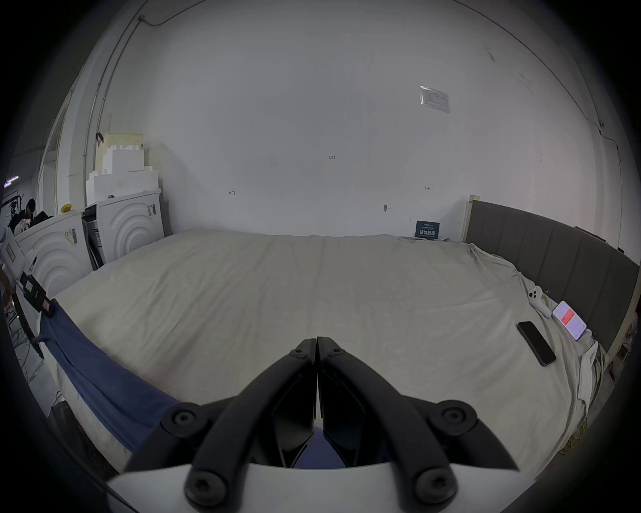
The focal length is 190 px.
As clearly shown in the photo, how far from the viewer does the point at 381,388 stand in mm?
57

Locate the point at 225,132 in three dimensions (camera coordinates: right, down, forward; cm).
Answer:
(-61.5, -80.2, 95.1)

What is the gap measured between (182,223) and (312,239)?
1033 mm

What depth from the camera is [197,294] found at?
44.7 centimetres

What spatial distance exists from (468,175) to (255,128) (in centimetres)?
141.3

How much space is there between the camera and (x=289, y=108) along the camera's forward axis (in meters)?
0.895

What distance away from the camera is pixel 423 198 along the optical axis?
104.1cm

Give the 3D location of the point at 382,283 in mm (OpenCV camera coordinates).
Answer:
(185, 79, 545)

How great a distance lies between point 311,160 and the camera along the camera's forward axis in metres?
1.011

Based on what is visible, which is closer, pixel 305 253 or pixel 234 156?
pixel 305 253

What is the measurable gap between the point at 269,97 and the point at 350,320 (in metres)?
1.268

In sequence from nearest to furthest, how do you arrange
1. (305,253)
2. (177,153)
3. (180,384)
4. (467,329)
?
(180,384)
(467,329)
(305,253)
(177,153)

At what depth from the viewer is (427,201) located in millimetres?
1045

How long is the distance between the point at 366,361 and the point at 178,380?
329 millimetres

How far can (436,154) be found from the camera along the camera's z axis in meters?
0.933

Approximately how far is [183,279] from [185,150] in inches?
43.12

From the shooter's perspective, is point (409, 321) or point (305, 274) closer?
point (409, 321)

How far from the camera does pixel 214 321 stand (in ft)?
1.185

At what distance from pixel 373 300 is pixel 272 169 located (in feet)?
3.118

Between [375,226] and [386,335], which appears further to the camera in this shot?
[375,226]

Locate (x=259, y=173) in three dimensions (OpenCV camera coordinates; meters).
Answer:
(-0.370, -0.506, 1.048)

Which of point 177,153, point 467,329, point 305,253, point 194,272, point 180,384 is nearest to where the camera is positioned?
point 180,384

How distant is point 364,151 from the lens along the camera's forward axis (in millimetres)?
974
